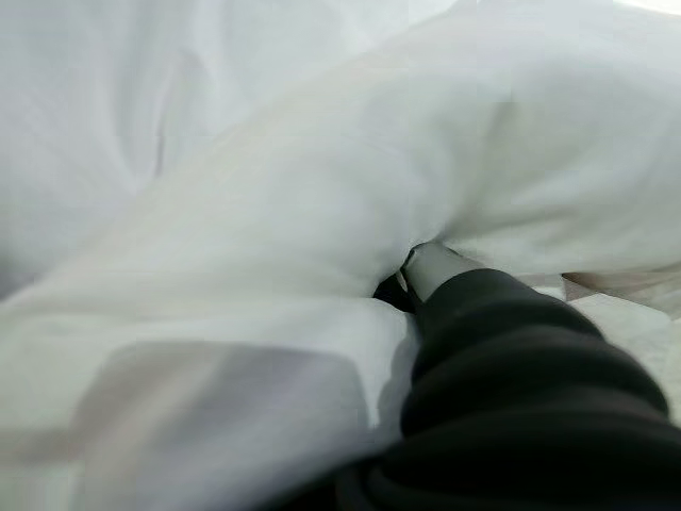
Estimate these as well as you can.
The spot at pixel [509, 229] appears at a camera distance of four inches.
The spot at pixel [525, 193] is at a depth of four inches.
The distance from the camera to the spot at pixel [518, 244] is five inches.
